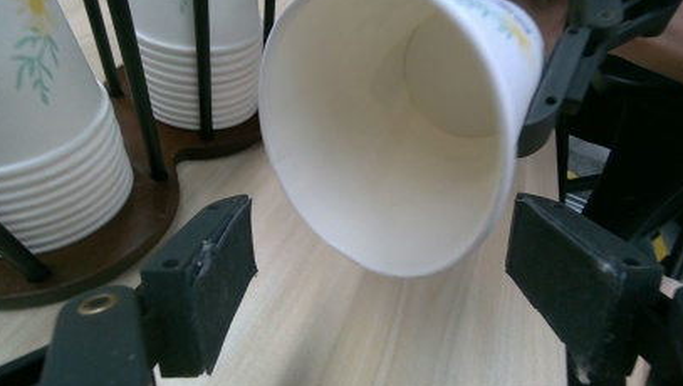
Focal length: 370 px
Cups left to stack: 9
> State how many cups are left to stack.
9 cups
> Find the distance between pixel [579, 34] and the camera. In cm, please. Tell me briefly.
The range from the camera to pixel [579, 34] is 11.3 cm.
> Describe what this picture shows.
A white cup with a floral print is tipped with its open end toward the camera above a light wood-grain table, with stacks of similar cups in a dark rack on the left and black gripper jaws at the lower edges.
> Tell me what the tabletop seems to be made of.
Wood or wood-look laminate
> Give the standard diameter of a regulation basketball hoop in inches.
18 inches
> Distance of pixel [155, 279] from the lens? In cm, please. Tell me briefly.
In camera coordinates, pixel [155, 279] has a depth of 6.3 cm.
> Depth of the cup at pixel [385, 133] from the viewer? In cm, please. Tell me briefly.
From the lens, the cup at pixel [385, 133] is about 14.0 cm away.
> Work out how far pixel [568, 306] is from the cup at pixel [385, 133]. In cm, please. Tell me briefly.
Taking depth into account, pixel [568, 306] and the cup at pixel [385, 133] are 8.9 cm apart.
